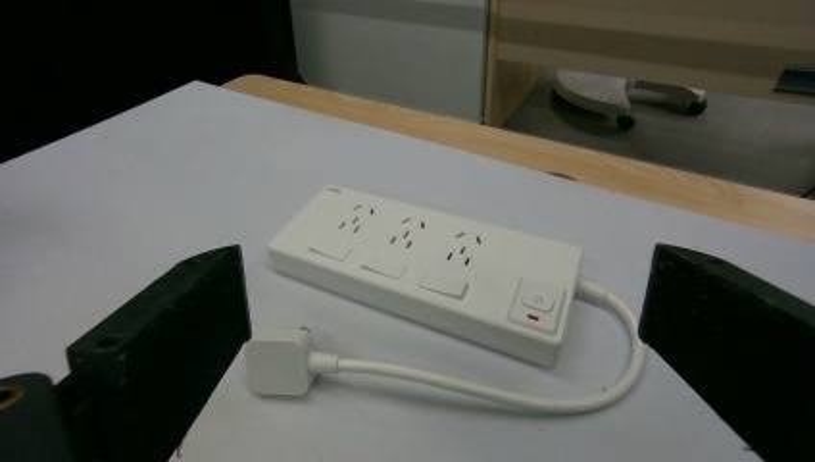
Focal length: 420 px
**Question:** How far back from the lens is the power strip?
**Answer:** 0.274 m

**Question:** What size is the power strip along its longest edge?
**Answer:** 0.209 m

